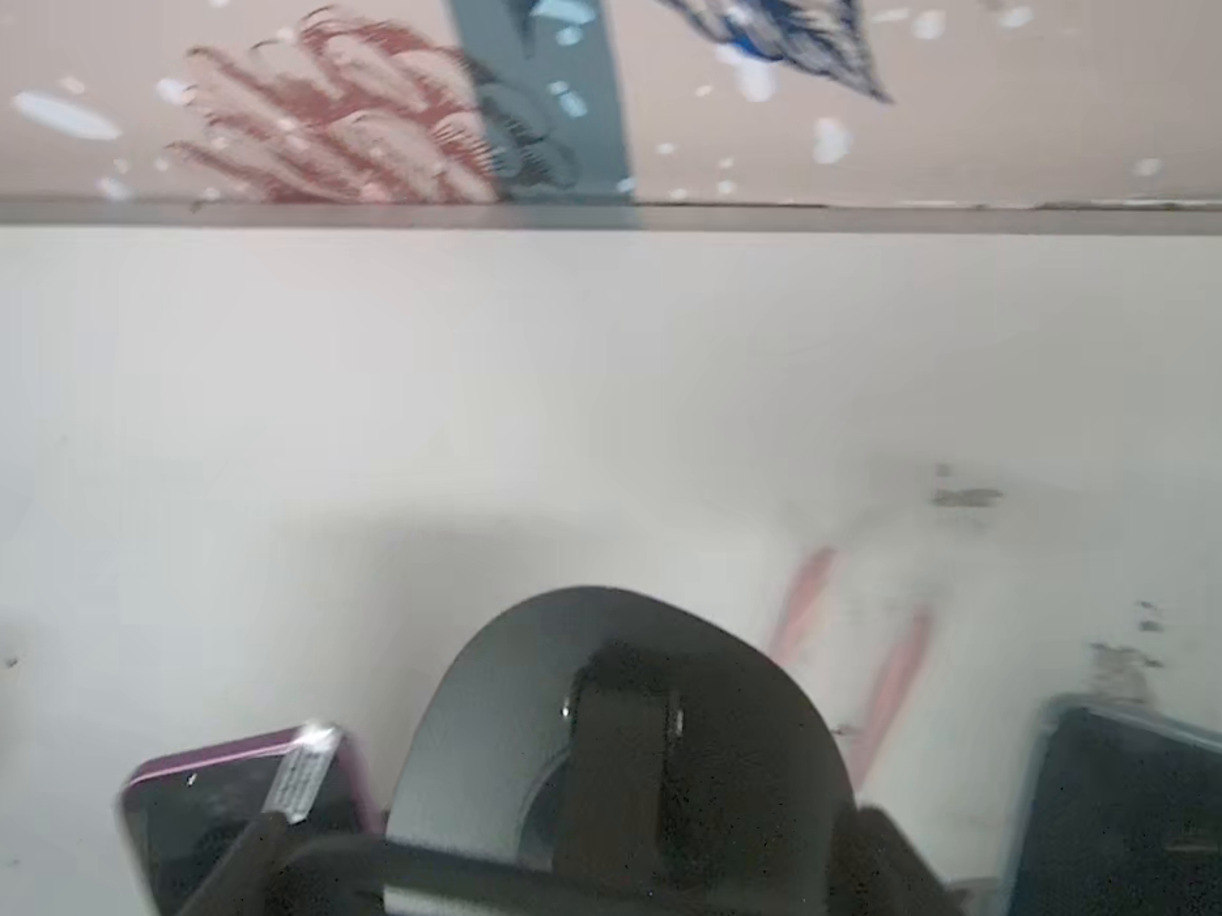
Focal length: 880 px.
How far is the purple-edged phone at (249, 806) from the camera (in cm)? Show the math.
Real size ≈ 7.1 cm
Endpoints: (136, 853), (356, 764)
Size in the image = √((356 - 136)² + (853 - 764)²) = 237 px
Depth = focal length × real size / size in the image = 880 × 7.1 / 237 = 26.4 cm
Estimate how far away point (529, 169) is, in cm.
53.7
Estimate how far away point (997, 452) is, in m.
0.40
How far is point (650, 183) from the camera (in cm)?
52.9
